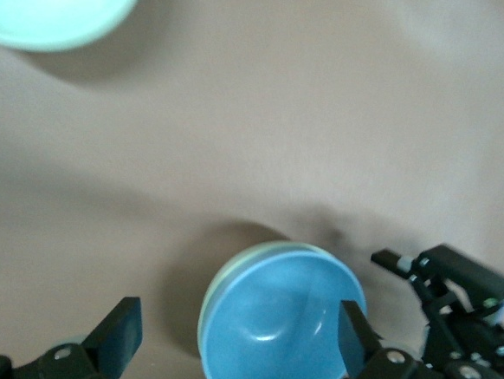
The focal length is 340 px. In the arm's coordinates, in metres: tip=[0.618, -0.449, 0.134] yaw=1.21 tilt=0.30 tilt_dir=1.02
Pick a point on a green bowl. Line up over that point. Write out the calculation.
Green bowl: pixel (209, 303)
Where the gripper would land: (205, 242)
Gap right in the image: about -0.006 m
Gap up in the image: about -0.027 m
Image right, in the arm's axes = (cos(yaw), sin(yaw)) = (cos(1.21), sin(1.21)) = (0.353, 0.936)
Image up, in the arm's axes = (-sin(yaw), cos(yaw)) = (-0.936, 0.353)
Move = gap right * image right + gap up * image up = -0.006 * (0.353, 0.936) + (-0.027) * (-0.936, 0.353) = (0.023, -0.015) m
Goal = tip + move = (0.618, -0.449) + (0.023, -0.015) = (0.641, -0.464) m
Distance to move = sqrt(0.023^2 + (-0.015)^2) = 0.027 m
Lined up before moving (within 0.02 m)? 0.027 >= 0.02, so no
